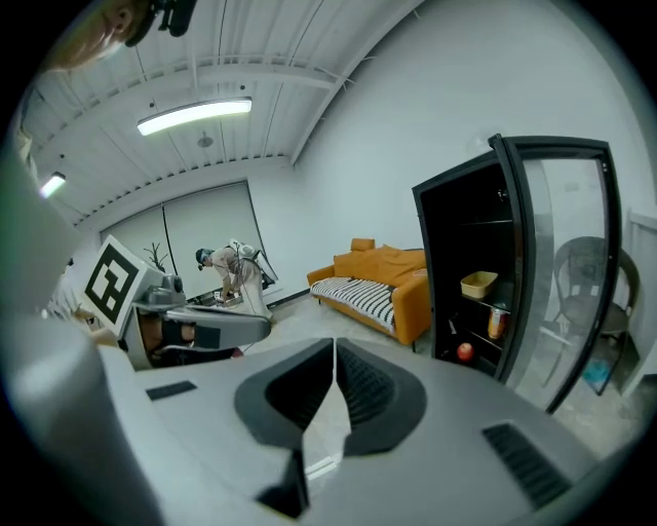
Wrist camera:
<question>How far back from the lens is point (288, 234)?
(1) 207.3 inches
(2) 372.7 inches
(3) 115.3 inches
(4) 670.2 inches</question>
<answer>(3)</answer>
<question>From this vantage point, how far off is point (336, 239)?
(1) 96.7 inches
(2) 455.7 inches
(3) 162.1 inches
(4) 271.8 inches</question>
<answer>(1)</answer>
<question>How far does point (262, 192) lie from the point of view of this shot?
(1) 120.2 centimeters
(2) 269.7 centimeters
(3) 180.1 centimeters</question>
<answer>(2)</answer>
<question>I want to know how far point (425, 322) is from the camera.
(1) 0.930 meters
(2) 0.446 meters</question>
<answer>(1)</answer>
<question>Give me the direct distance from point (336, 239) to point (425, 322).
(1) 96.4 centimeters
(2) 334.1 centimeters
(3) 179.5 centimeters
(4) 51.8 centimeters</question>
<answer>(3)</answer>
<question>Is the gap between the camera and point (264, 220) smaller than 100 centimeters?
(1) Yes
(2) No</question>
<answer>(2)</answer>
